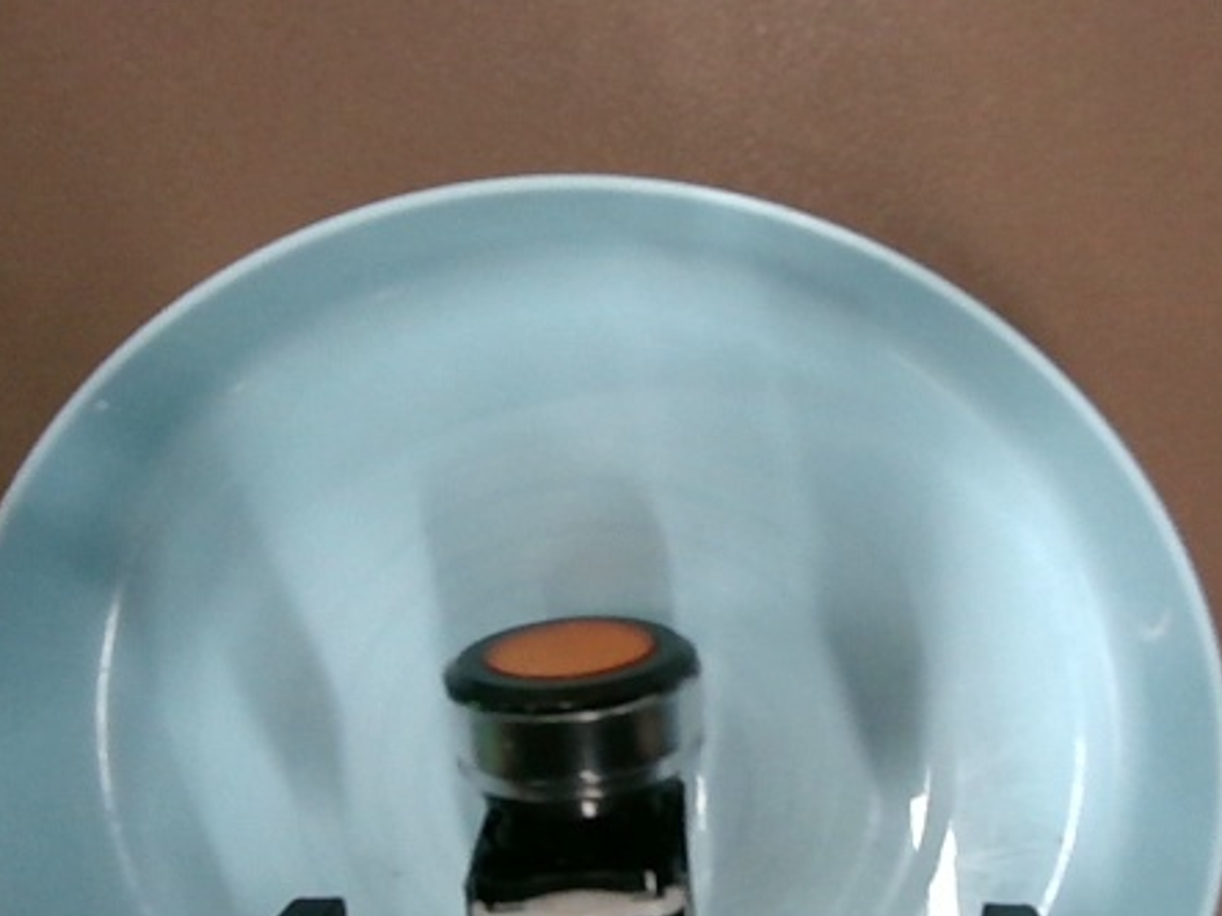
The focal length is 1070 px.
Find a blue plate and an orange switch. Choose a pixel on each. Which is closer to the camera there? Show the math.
Blue plate: pixel (255, 575), depth ~ 16.0 cm
Orange switch: pixel (575, 851), depth ~ 14.0 cm
Compare the depths: 14.0 < 16.0
Closer: orange switch
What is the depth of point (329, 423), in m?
0.15
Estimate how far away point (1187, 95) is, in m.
0.15
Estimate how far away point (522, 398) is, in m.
0.15
